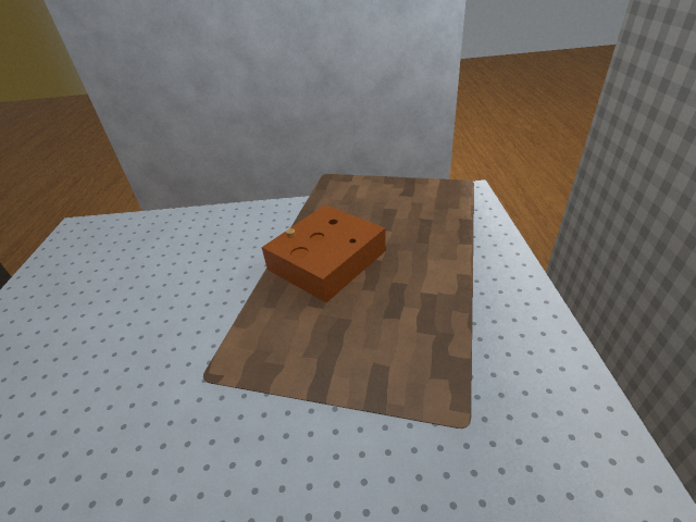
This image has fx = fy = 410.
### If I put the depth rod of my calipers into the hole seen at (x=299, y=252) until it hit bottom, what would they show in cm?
0.4

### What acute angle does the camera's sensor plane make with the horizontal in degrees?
51

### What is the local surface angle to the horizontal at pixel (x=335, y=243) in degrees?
0

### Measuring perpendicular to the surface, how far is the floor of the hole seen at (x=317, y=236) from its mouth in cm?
0.5

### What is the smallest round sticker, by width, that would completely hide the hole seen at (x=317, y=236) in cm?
2.3

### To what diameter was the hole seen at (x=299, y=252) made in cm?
2.7

